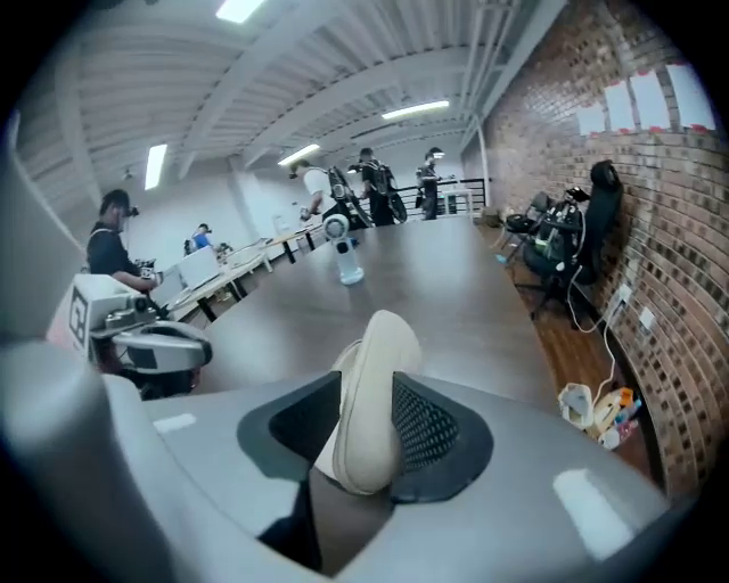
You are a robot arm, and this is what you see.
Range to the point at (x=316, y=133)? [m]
approx. 3.18 metres
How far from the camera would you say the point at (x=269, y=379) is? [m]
approx. 0.24 metres
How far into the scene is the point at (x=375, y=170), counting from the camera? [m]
approx. 2.17 metres
